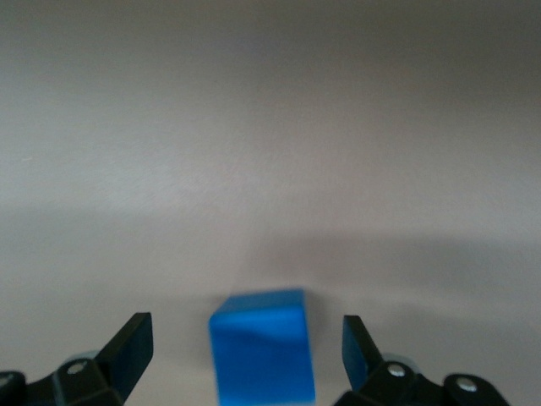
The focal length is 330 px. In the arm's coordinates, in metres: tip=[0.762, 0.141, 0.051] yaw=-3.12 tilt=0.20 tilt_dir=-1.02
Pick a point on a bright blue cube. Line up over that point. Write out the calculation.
Bright blue cube: pixel (263, 347)
Spot straight below the gripper: (253, 318)
Offset right in the picture ≈ 0.006 m
Offset up in the picture ≈ -0.015 m
Picture right, in the arm's axes = (cos(yaw), sin(yaw)) = (cos(-3.12), sin(-3.12)) = (-1.000, -0.022)
Picture up, in the arm's axes = (-sin(yaw), cos(yaw)) = (0.022, -1.000)
Move = offset right × picture right + offset up × picture up = 0.006 × (-1.000, -0.022) + (-0.015) × (0.022, -1.000) = (-0.006, 0.015) m
Goal = tip + move = (0.762, 0.141) + (-0.006, 0.015) = (0.756, 0.156) m
Distance to move = √((-0.006)² + 0.015²) = 0.016 m
Lined up to begin with (within 0.02 m)? 0.016 < 0.02, so yes
